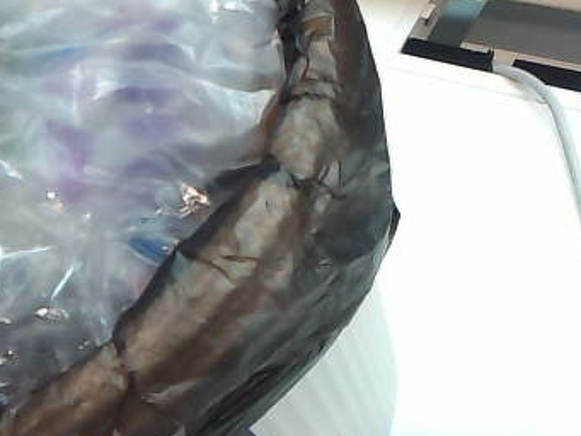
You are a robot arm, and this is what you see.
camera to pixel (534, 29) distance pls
525 mm
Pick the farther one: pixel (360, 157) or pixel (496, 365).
pixel (496, 365)
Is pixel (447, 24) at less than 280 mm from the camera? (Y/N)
N
